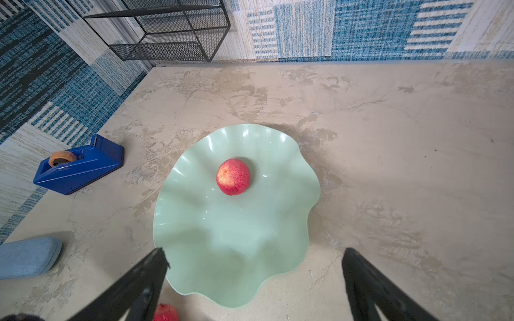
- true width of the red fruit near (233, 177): 5.2 centimetres.
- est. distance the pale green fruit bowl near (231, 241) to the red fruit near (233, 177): 8.7 centimetres.
